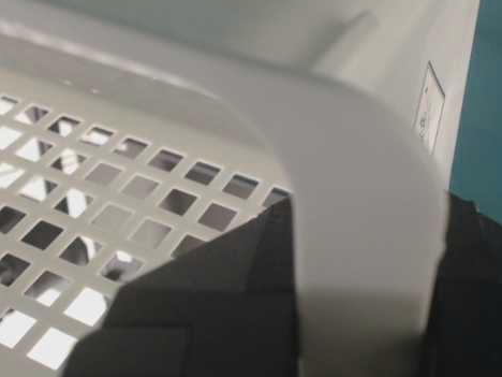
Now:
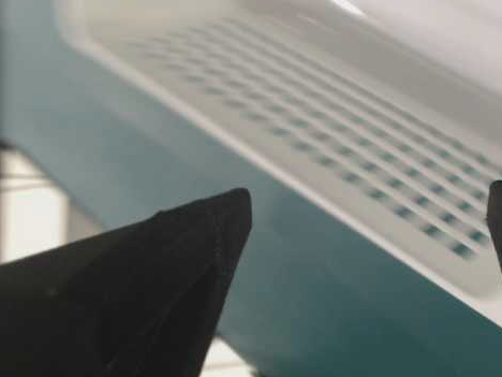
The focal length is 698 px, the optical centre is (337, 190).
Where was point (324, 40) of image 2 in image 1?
out of view
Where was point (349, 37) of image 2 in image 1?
out of view
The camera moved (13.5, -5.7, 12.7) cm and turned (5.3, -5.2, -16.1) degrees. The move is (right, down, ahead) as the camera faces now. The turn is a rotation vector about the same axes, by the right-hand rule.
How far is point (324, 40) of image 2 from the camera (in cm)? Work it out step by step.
Match in image 1: out of view, so can't triangulate
Estimated depth ~ 43.2 cm
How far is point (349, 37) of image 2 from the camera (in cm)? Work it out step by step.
Match in image 1: out of view, so can't triangulate
Estimated depth ~ 42.7 cm
